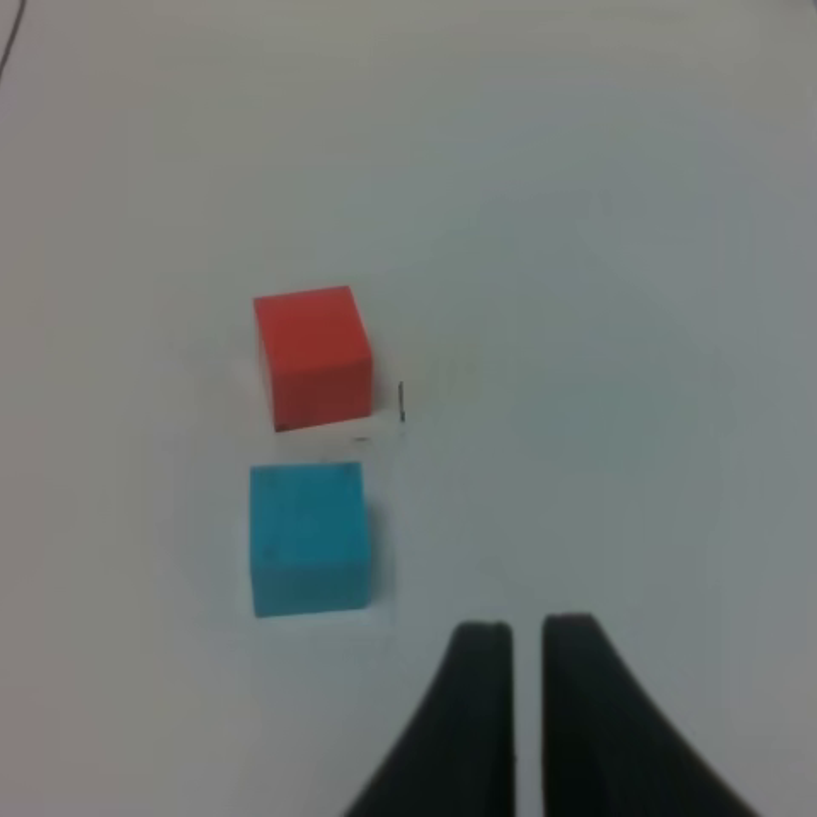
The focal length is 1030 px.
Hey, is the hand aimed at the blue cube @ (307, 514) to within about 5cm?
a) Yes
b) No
b

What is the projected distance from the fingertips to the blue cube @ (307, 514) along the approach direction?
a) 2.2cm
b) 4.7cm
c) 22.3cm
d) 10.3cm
c

